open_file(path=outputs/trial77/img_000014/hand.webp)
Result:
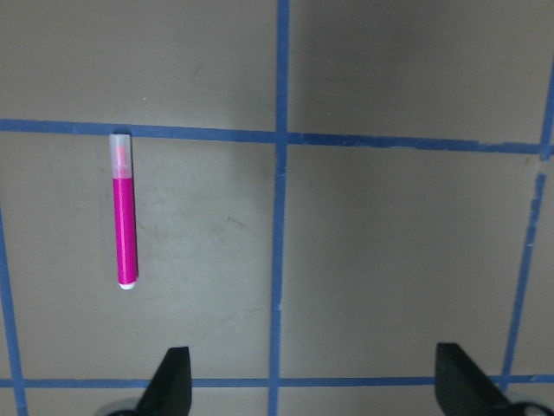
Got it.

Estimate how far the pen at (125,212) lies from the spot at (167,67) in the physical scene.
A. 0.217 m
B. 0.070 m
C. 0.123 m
C
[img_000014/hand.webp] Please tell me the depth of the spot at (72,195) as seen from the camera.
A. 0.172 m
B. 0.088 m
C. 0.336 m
C
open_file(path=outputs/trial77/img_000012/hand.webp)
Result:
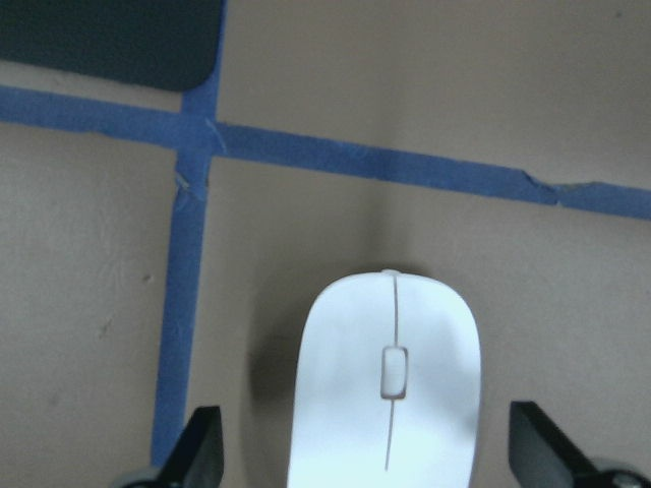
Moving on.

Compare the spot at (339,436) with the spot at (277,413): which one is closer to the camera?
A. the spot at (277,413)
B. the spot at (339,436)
B
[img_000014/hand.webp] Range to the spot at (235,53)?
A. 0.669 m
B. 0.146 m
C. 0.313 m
C
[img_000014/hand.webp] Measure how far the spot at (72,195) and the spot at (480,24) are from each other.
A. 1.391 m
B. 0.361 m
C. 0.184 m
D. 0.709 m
B
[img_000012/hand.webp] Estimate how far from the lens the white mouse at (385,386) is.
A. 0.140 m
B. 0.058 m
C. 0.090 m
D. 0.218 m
A
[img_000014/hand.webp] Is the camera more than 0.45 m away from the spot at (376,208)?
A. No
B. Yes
A
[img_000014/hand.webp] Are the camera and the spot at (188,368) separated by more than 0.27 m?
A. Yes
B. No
B
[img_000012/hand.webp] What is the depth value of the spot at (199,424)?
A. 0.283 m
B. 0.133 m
B
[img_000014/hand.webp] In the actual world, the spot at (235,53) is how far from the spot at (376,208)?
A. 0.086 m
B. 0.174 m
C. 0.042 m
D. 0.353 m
B
